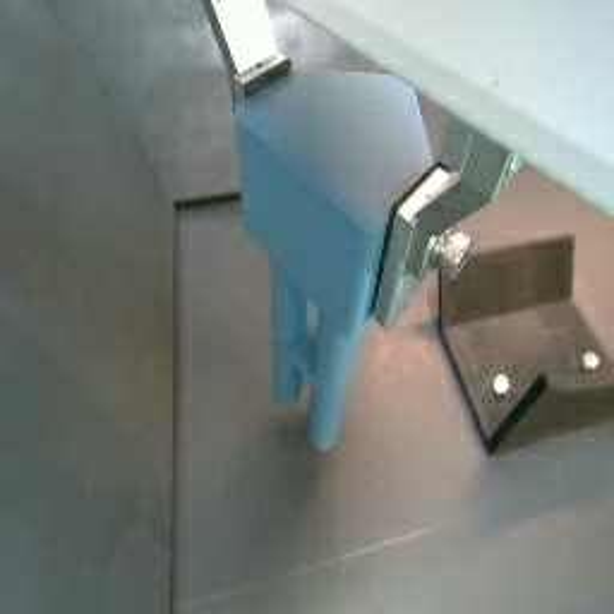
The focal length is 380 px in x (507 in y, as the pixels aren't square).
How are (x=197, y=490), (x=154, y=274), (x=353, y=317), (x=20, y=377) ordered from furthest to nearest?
1. (x=154, y=274)
2. (x=197, y=490)
3. (x=20, y=377)
4. (x=353, y=317)

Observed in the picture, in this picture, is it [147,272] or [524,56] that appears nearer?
[524,56]

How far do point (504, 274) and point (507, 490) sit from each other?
0.12 meters

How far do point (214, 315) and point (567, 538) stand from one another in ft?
0.87

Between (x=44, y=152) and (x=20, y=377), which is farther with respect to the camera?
(x=44, y=152)

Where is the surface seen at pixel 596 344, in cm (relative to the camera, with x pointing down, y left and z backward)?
(2.0, -23.1, -29.0)

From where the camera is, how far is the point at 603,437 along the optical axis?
26.2 centimetres

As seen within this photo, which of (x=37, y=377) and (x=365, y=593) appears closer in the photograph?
(x=37, y=377)

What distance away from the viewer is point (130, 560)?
0.635 ft

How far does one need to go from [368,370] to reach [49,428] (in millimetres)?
201

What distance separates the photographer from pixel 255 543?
0.22 m

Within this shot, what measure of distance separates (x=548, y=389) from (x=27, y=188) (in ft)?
1.03

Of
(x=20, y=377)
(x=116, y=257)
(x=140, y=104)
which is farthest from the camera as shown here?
(x=140, y=104)

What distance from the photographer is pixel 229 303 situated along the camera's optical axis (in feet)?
1.01

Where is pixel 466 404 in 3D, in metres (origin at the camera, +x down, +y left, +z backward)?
(0.051, -0.121, -0.271)

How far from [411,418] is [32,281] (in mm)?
246

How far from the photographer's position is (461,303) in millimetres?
293

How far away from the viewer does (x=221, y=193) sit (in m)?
0.36

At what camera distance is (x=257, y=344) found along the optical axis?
29.0 cm

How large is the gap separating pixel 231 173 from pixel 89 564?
26.3 centimetres

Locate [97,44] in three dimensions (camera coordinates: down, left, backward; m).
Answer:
(-0.176, 0.179, -0.328)

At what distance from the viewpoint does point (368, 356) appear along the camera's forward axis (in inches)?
11.34

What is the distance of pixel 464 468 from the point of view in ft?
0.82
